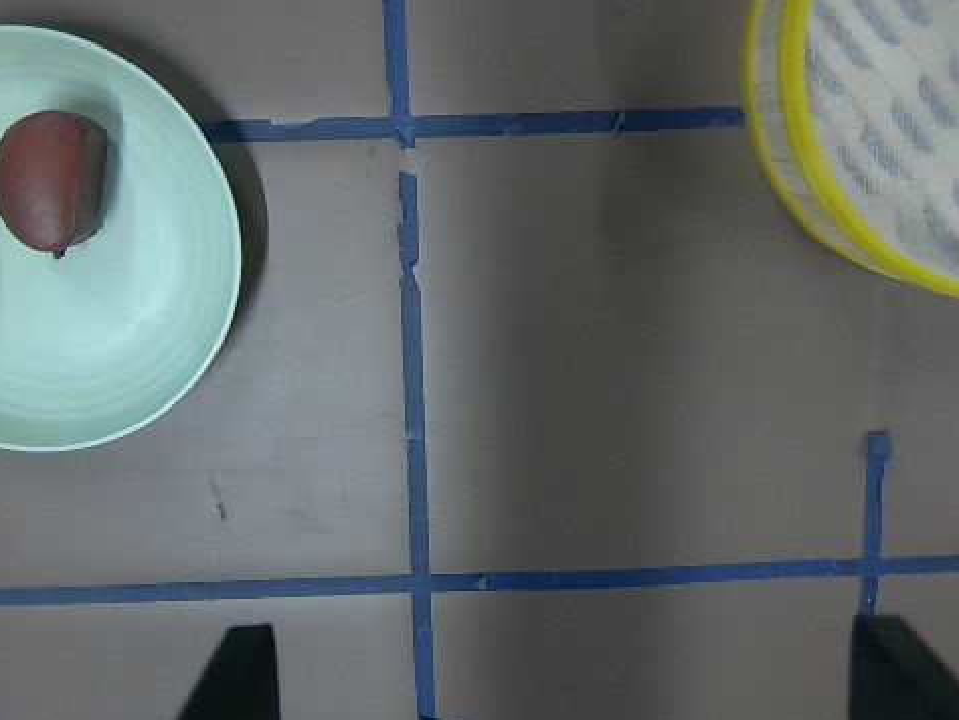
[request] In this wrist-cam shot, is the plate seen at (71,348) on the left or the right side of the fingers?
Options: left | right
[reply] left
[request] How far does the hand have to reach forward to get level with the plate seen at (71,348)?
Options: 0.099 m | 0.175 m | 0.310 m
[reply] 0.310 m
